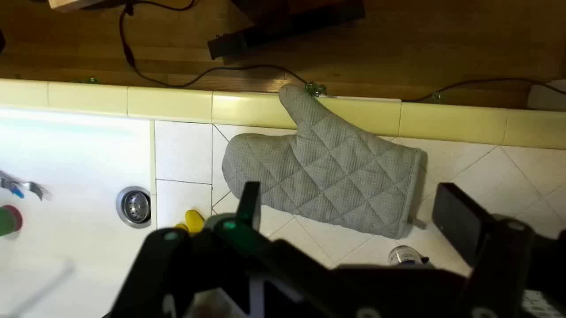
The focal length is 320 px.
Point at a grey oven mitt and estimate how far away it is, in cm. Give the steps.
Position in the image: (337, 175)
Endpoints: (240, 134), (415, 185)
Apparent span = sqrt((415 - 240)^2 + (185 - 134)^2) = 182 px
True span: about 27.9 cm
Depth = focal length * true span / apparent span = 320 * 27.9 / 182 = 49.1 cm
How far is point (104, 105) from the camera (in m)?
0.588
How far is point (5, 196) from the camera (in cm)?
68.2
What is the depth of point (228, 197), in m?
0.583
